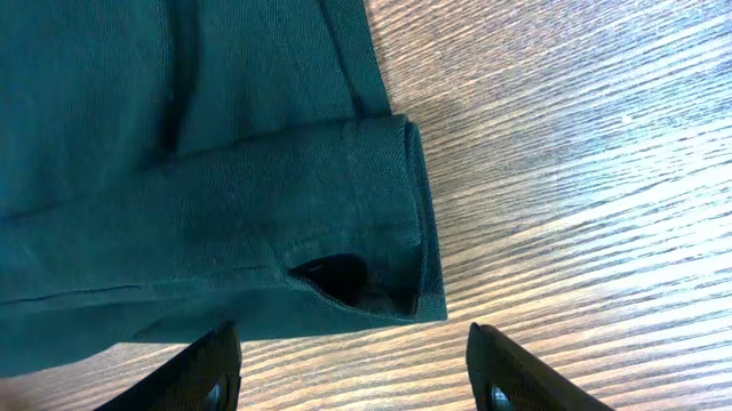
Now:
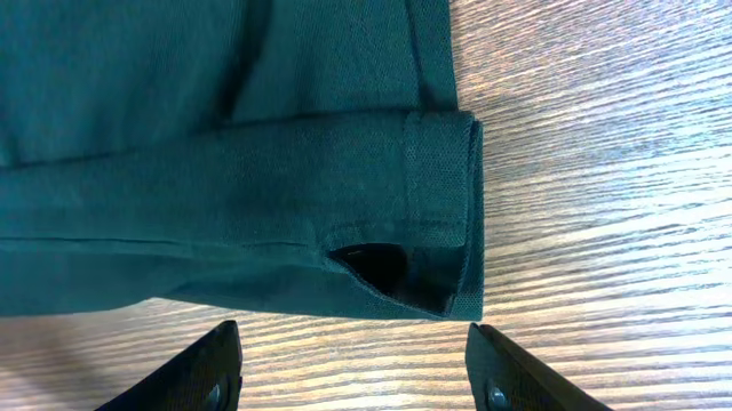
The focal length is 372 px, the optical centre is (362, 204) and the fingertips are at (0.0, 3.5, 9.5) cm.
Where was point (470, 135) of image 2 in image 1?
[405, 134]
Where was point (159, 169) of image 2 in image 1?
[109, 212]
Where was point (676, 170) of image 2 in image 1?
[629, 161]
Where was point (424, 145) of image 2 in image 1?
[364, 150]
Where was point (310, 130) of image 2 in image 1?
[253, 152]
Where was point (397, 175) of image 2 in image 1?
[343, 184]
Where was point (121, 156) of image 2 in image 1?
[69, 205]
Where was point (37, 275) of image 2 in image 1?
out of view
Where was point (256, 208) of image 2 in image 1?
[212, 236]
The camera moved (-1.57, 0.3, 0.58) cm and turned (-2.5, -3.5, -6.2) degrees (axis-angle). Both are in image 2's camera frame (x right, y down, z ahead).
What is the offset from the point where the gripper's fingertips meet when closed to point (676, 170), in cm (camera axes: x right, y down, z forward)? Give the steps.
Same point in image 1: (629, 161)
Lens distortion: small
Without the rotation = (629, 161) rotated by (2.5, 3.5, 6.2) degrees = (671, 174)
Disparity in x = 671 − 676 = -5 px, too small to triangulate
Depth by eye ≈ 11.4 cm
Right of the camera ≈ 9.8 cm
Down from the camera ≈ -1.0 cm
Offset = (right, down, depth) − fingertips = (9.8, -1.0, 11.4) − (0.0, 3.5, 9.5) = (9.8, -4.5, 1.9) cm
Between the fingers? no
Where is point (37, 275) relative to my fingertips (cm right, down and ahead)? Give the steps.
Same point in image 1: out of view, so can't triangulate
Depth by eye ≈ 20.2 cm
Right of the camera ≈ -17.9 cm
Down from the camera ≈ 3.9 cm
Offset = (right, down, depth) − fingertips = (-17.9, 3.9, 20.2) − (0.0, 3.5, 9.5) = (-17.9, 0.4, 10.7) cm
Between the fingers? no
